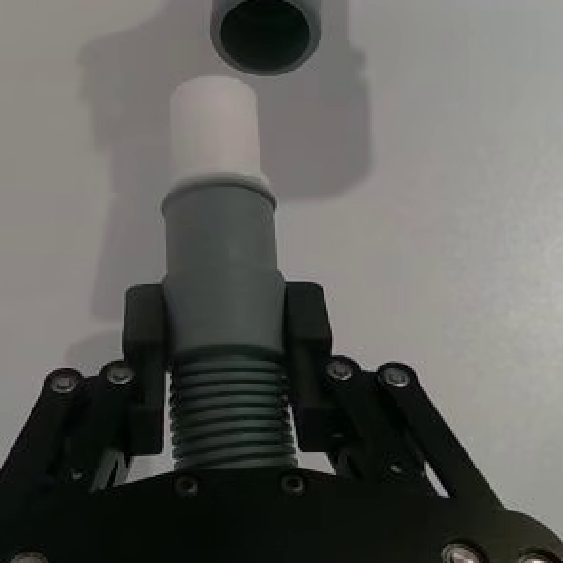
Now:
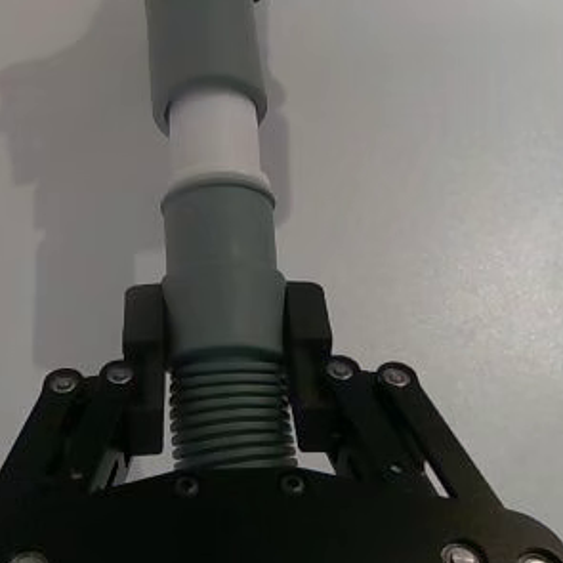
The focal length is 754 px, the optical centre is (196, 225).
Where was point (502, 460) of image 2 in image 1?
out of view
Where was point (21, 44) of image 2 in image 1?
[103, 16]
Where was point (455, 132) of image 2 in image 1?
[524, 93]
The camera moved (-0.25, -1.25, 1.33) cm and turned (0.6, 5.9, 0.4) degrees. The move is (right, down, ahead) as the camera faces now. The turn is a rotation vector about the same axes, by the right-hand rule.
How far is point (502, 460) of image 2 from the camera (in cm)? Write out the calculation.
In image 1: out of view, so can't triangulate
Depth by eye ≈ 20.9 cm
